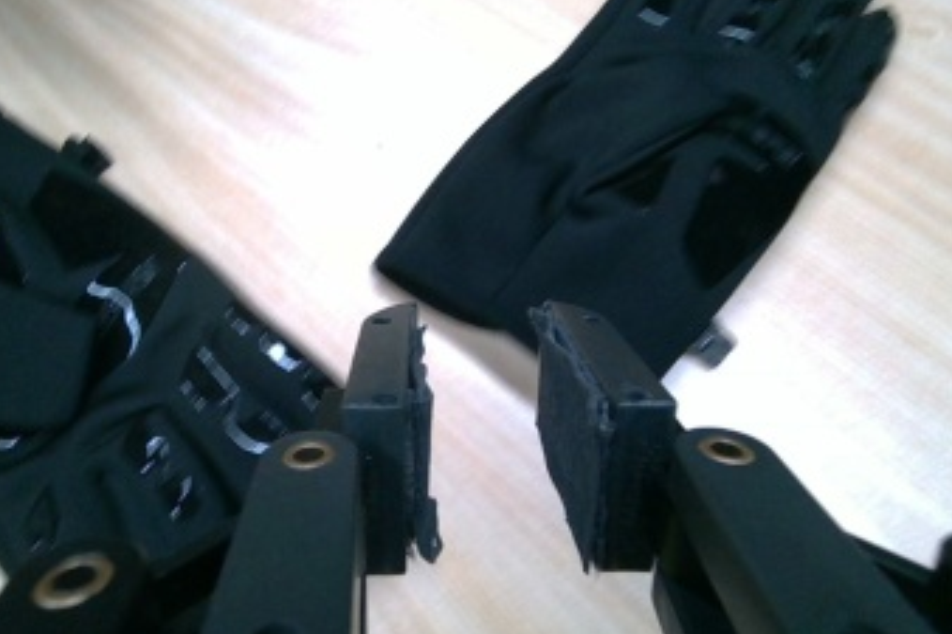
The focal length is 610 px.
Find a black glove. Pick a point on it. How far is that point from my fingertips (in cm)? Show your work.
Where the fingertips would meet: pixel (475, 345), depth ≈ 11.2 cm
Black glove: pixel (609, 204), depth ≈ 18.7 cm
Forward = object depth - fingertip depth = 18.7 - 11.2 = 7.5 cm
Right of the fingertips ≈ 4.7 cm
Down from the fingertips ≈ -3.9 cm
Total distance = √(forward² + right² + down²) = √(7.5² + 4.7² + (-3.9)²) = 9.7 cm
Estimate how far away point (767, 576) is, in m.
0.051
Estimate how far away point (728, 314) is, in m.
0.192
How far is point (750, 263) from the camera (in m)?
0.185
